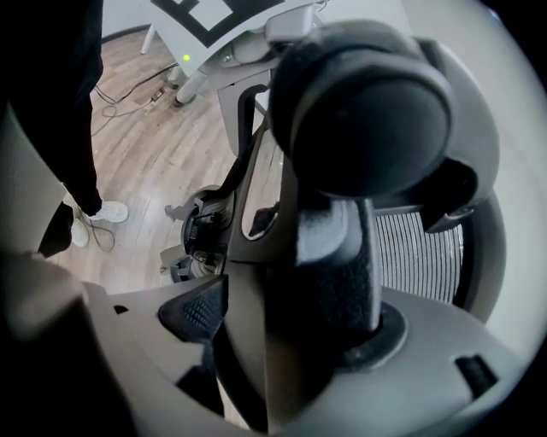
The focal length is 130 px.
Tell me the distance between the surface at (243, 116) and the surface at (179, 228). 87.9 cm
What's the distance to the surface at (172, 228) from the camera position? 70.9 cm
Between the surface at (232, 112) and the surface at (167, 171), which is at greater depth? The surface at (167, 171)
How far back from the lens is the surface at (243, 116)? 12.6 cm
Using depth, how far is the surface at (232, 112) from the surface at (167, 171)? 92.8 cm
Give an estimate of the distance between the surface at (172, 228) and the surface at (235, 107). 87.9 cm
